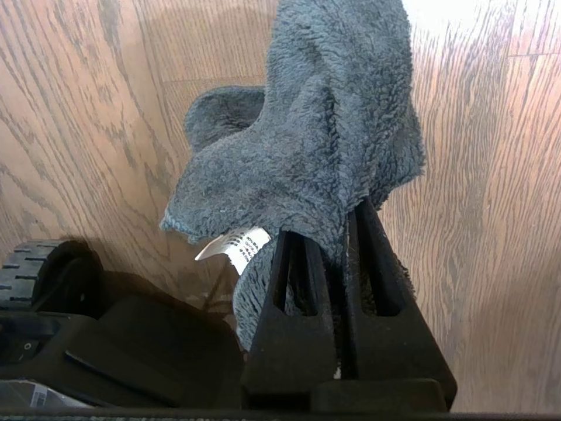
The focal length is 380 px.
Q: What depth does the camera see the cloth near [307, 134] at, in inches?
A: Around 4.3 inches
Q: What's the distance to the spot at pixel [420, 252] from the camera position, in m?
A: Around 0.499 metres
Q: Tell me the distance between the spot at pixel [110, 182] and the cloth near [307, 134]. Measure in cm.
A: Around 44.5 centimetres
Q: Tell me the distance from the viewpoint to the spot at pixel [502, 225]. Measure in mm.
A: Around 476 millimetres
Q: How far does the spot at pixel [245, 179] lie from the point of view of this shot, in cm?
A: Around 11.4 centimetres
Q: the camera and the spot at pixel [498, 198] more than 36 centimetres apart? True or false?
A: True
